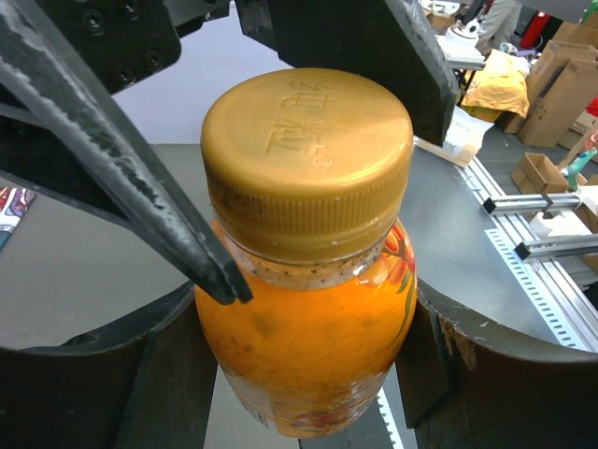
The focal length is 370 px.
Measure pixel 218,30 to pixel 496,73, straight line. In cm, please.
232.8 centimetres.
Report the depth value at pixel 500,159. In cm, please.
244.5 centimetres.
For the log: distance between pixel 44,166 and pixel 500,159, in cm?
277.3 centimetres.
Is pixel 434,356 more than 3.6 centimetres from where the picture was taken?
Yes.
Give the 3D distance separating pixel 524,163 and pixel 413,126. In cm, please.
257.1 centimetres.
